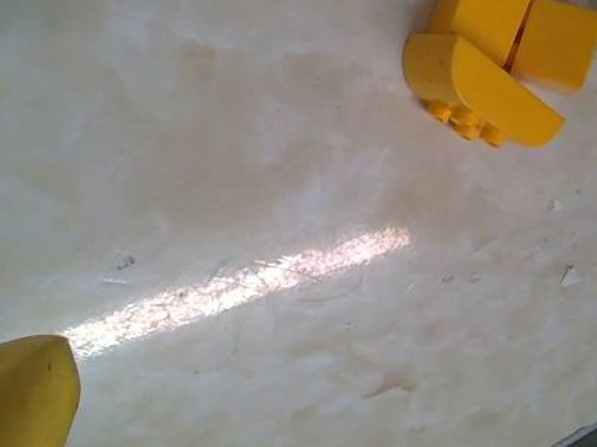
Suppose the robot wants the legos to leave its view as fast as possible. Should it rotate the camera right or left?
Left

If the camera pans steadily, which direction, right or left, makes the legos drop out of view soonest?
Left

